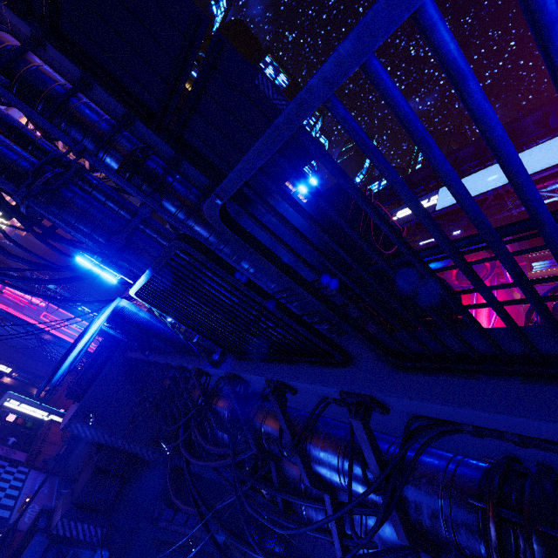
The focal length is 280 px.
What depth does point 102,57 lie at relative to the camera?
8.83 meters

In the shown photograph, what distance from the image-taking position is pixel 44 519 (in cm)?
1641

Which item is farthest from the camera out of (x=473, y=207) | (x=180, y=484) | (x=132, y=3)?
(x=180, y=484)

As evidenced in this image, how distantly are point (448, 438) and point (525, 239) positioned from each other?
2287 millimetres

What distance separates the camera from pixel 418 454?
2746 mm

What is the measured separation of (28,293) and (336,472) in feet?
31.3

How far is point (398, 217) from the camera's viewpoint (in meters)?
37.1

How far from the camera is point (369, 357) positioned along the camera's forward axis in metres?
2.98

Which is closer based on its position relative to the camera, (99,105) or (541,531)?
(541,531)

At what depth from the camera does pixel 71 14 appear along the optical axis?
813 centimetres

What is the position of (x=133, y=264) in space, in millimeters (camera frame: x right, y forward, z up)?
(-4610, 8859, 457)

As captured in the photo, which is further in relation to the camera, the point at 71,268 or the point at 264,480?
the point at 71,268

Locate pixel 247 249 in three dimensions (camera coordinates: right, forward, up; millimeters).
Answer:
(-225, 1975, 207)

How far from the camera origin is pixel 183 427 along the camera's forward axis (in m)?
9.49

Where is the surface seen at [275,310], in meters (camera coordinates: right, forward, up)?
(-0.04, 2.69, -0.31)

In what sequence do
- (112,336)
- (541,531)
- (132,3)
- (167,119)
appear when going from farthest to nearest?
1. (112,336)
2. (167,119)
3. (132,3)
4. (541,531)

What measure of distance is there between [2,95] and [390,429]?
493 inches

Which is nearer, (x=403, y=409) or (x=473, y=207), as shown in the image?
(x=473, y=207)

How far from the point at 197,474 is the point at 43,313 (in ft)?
83.2

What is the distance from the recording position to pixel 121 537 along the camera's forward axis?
1755 centimetres

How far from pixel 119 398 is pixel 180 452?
20.6 feet

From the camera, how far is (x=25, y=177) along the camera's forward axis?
7914 millimetres

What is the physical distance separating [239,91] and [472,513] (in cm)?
980
